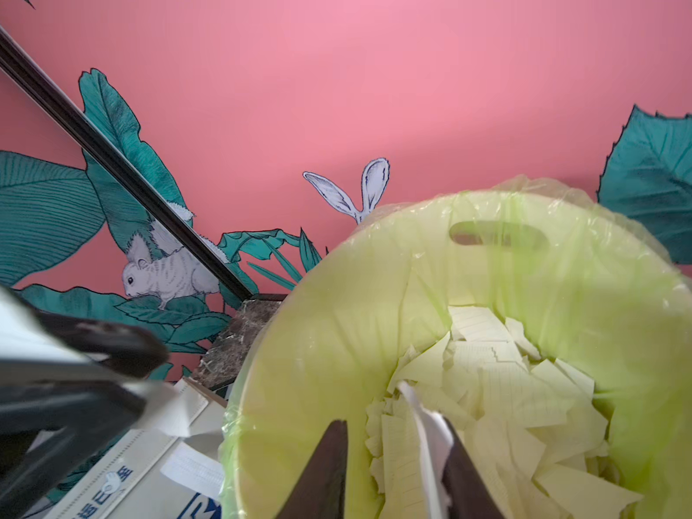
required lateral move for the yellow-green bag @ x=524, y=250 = right
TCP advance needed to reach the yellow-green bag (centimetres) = 16.8
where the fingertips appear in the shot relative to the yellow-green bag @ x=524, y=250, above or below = below
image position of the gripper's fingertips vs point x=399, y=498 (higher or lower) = higher
